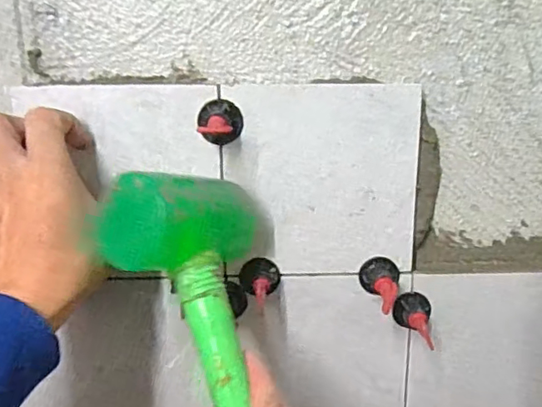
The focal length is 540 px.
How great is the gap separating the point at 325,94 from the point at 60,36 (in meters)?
0.20

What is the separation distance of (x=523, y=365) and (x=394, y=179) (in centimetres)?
20.5

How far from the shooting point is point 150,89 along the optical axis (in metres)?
0.40

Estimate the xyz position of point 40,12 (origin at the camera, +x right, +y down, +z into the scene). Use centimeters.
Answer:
(-16.7, -13.9, 40.1)

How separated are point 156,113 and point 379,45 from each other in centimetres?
17.4

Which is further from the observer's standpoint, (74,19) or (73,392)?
(73,392)

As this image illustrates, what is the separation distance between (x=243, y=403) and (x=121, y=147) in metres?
0.20

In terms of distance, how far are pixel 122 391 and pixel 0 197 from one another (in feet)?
0.67

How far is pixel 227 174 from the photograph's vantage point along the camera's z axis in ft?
1.35

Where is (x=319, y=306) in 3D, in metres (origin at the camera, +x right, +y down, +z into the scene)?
(0.040, 0.084, 0.444)

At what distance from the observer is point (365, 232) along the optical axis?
1.406ft

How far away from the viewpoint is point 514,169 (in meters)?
0.44

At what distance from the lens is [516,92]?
41.9 centimetres

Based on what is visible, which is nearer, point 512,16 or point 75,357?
point 512,16

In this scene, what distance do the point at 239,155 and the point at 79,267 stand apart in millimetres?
140

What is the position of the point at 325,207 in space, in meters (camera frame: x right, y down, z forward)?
(0.042, 0.003, 0.421)

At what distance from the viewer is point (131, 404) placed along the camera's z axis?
46.6 cm

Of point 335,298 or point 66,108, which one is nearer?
point 66,108

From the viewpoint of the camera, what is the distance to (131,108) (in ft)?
1.31

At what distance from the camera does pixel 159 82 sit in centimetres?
41.1

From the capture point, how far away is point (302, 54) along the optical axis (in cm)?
41.0
